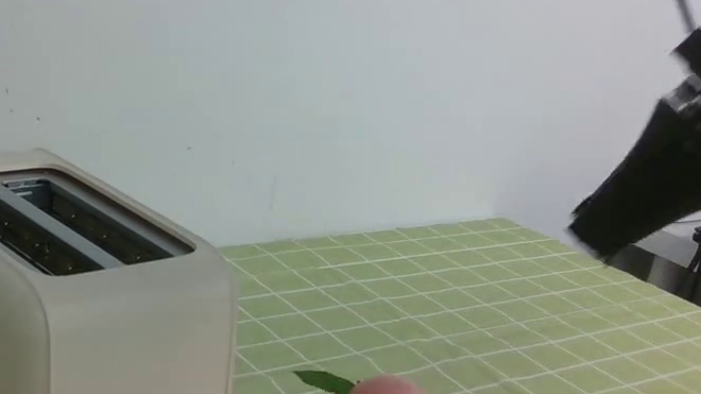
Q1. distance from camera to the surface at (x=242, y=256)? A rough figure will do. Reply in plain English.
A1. Roughly 94 centimeters.

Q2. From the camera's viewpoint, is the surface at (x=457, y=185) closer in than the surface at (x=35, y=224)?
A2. no

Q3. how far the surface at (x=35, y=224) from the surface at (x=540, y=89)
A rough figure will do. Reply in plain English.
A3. About 80 centimeters, straight-line.

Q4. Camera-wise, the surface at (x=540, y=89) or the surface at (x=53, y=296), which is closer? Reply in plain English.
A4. The closer one is the surface at (x=53, y=296).

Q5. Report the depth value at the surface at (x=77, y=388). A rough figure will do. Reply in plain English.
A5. Roughly 41 centimeters.

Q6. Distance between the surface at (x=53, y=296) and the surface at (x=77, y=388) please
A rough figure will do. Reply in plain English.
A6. About 4 centimeters apart.

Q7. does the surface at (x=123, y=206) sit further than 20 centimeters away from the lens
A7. yes

